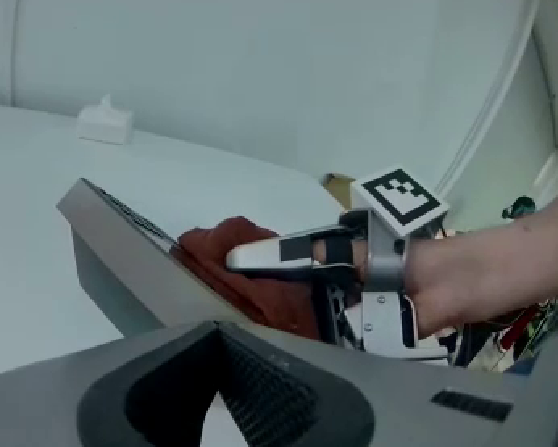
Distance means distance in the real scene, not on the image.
Prompt: What distance separates the point at (x=366, y=66) from the point at (x=360, y=318)?
Response: My estimate is 713 millimeters.

Prompt: At what distance from the camera does the point at (x=366, y=66) appear?
Response: Roughly 633 millimeters from the viewpoint.

Prompt: Does the point at (x=136, y=210) appear closer to the camera than the point at (x=126, y=52) in this picture? Yes or no?
Response: Yes

Prompt: The point at (x=360, y=318) and the point at (x=145, y=212): which is further from the camera?
Response: The point at (x=145, y=212) is deeper.

Prompt: Guess how far the point at (x=412, y=141) is from the lens.
Response: Roughly 861 millimeters from the viewpoint.

